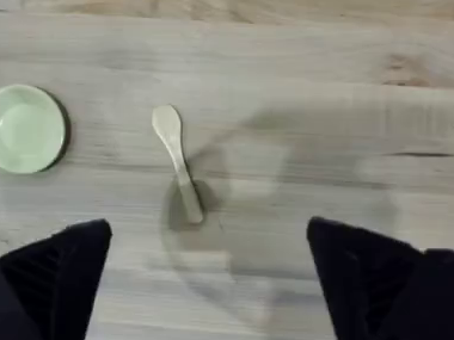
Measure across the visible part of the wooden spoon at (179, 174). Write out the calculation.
Physical size ≈ 10.9 cm
Opposite edges: (162, 105), (191, 222)
Size in the image = sqrt((191 - 162)^2 + (222 - 105)^2) = 121 px
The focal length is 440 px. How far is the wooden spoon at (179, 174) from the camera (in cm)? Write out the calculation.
Distance from the camera = focal length * physical size / size in the image = 440 * 10.9 / 121 = 39.6 cm
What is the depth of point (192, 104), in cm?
39.1
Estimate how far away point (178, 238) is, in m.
0.405
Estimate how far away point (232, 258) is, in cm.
40.5
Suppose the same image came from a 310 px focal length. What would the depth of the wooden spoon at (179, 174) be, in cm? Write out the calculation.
Distance from the camera = focal length * physical size / size in the image = 310 * 10.9 / 121 = 27.9 cm
